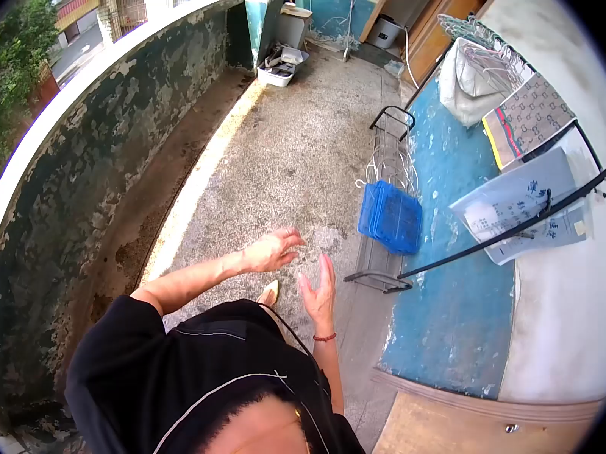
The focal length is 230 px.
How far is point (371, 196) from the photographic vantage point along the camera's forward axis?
55.41 inches

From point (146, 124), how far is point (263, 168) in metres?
0.897

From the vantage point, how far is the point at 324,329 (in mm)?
438

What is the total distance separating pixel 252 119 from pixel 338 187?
0.901 meters

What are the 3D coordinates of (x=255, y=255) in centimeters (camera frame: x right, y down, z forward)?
(-8.6, 5.1, 41.8)

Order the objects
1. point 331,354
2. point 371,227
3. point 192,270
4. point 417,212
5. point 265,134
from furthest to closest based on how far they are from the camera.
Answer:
1. point 265,134
2. point 417,212
3. point 371,227
4. point 331,354
5. point 192,270

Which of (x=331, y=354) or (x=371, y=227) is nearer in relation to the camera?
(x=331, y=354)

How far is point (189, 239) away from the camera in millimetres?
1342

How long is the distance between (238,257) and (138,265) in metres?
1.226

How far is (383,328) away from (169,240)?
1542 millimetres

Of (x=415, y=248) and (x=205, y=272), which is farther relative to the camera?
(x=415, y=248)

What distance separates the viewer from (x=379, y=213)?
137.2cm

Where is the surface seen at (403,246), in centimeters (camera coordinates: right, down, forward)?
(63.9, 12.2, 138.8)

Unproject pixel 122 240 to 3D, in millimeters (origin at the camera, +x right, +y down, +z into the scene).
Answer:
(-1174, 80, 1187)

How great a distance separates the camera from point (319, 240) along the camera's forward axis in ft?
5.080

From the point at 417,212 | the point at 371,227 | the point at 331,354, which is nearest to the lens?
the point at 331,354

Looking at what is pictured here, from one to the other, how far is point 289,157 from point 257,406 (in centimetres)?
170.9

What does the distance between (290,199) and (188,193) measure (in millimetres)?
701

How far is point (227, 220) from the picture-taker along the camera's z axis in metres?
1.438

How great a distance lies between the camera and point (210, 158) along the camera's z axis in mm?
1542

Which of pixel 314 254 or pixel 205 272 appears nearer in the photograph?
pixel 205 272

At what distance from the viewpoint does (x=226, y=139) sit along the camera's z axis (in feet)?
5.335

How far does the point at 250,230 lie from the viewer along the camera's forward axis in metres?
1.448
